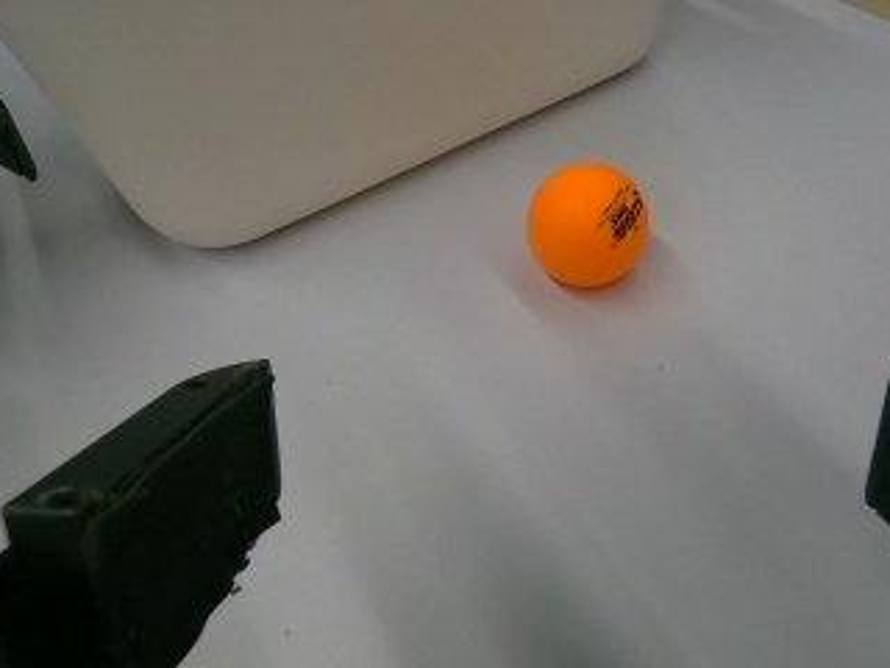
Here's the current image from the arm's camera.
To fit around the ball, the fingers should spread 3.8 centimetres.
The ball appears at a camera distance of 18.5 centimetres.
